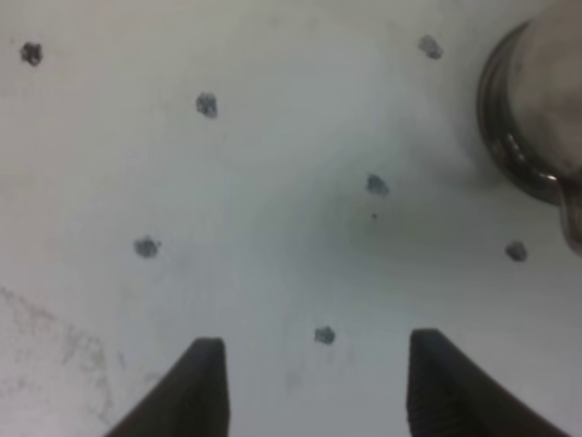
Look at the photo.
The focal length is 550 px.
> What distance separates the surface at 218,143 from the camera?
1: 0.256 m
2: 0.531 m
1
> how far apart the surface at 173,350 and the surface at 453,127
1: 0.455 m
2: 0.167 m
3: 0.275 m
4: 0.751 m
2
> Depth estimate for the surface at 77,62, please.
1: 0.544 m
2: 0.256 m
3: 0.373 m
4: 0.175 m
2
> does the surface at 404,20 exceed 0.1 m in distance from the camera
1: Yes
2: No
1
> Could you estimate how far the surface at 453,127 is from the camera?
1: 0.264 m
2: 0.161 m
1
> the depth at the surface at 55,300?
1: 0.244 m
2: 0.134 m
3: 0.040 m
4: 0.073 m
1
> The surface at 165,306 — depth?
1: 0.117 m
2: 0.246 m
2
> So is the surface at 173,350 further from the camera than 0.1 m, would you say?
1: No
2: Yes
2
